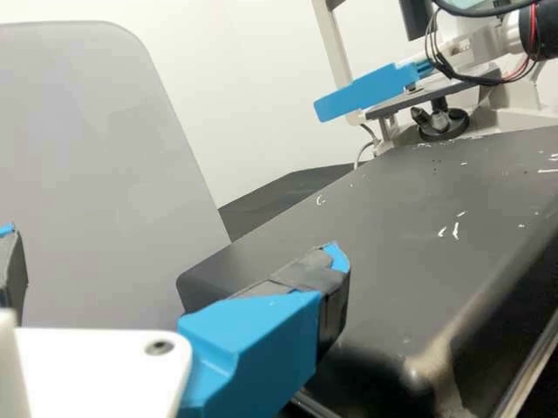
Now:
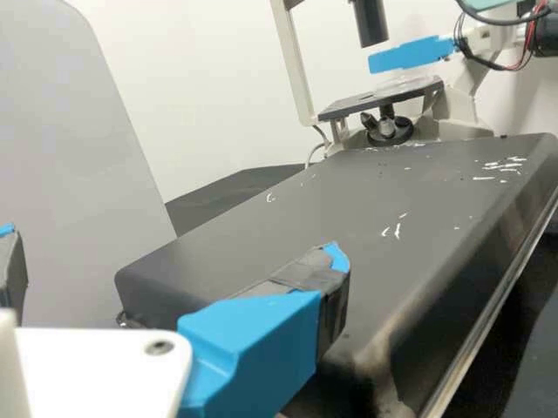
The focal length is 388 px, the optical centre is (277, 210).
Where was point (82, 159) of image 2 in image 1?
[142, 172]
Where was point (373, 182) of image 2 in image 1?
[427, 179]
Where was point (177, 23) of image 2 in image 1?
[223, 33]
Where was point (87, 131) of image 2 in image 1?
[146, 146]
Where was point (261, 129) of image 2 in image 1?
[308, 131]
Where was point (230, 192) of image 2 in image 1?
[279, 195]
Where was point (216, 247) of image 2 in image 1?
[269, 251]
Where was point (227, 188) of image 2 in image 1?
[277, 191]
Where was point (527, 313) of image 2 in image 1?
out of view
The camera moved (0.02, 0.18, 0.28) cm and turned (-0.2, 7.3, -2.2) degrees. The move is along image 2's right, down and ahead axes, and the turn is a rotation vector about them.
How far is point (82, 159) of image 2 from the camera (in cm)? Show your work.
Same point in image 1: (142, 172)
Lens distortion: small
Corrected for the turn = (142, 172) rotated by (0.2, -7.3, 2.2) degrees = (85, 162)
Disparity in x = 85 - 82 = 3 px, too small to triangulate
Depth by eye ≈ 32.0 cm
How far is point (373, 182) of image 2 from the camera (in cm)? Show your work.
Same point in image 1: (427, 179)
Lens distortion: small
Corrected for the turn = (427, 179) rotated by (0.2, -7.3, 2.2) degrees = (374, 184)
Disparity in y = 184 - 182 = 2 px, too small to triangulate
Depth by eye ≈ 34.0 cm
